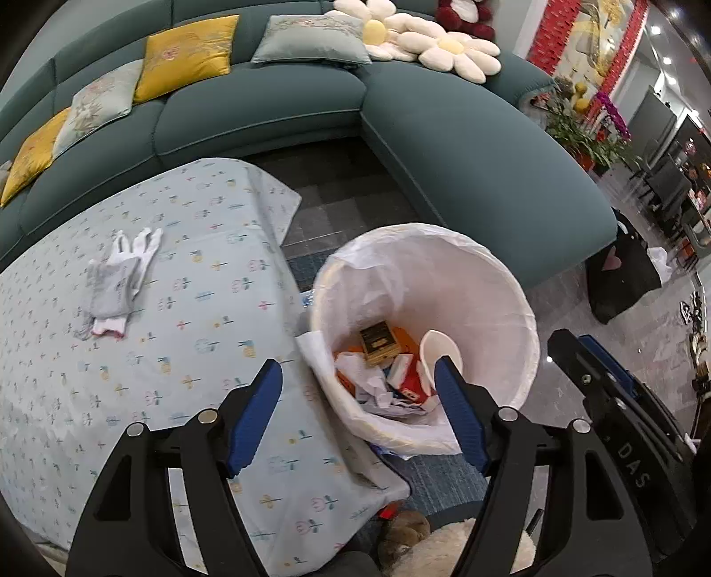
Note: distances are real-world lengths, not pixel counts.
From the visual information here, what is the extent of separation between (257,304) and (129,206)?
31.2 cm

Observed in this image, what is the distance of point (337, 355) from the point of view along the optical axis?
0.42 metres

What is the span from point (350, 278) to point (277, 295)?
0.08 metres

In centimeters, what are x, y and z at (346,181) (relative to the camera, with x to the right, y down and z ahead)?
(-4.0, -41.5, 101.4)

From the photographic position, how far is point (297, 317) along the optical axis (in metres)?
0.29

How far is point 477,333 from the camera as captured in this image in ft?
1.17

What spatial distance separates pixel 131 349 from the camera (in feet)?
0.73

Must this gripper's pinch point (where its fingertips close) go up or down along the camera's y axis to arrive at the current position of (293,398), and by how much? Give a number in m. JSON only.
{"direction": "down", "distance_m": 0.065}

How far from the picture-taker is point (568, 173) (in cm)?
60.2

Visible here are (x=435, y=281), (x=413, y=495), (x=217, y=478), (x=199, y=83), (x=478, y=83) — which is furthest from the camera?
(x=478, y=83)

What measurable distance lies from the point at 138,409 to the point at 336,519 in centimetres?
22.1

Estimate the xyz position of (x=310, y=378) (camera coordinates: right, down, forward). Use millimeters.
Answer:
(-43, 84, 243)

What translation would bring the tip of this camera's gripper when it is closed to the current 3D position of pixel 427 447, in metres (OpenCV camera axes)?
(0.059, 0.096, 0.062)

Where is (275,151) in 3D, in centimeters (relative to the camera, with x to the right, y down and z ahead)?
(-35.2, -59.6, 105.0)

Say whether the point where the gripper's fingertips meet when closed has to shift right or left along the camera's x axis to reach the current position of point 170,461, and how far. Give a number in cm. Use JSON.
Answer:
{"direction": "left", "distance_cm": 5.9}

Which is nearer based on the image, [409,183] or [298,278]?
[409,183]

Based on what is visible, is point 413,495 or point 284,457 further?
point 413,495

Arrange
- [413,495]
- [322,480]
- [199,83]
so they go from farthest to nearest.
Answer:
1. [199,83]
2. [413,495]
3. [322,480]

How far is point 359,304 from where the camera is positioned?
14.91 inches

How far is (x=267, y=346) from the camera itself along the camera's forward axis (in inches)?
9.75

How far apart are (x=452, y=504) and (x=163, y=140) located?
1297 mm

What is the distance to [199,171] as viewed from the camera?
14.28 inches

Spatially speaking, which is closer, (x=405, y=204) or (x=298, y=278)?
(x=298, y=278)

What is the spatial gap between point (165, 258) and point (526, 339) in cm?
44.0

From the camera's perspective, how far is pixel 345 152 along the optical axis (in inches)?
43.12

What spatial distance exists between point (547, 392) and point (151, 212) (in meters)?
1.12

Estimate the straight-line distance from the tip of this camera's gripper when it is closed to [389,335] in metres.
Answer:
0.32
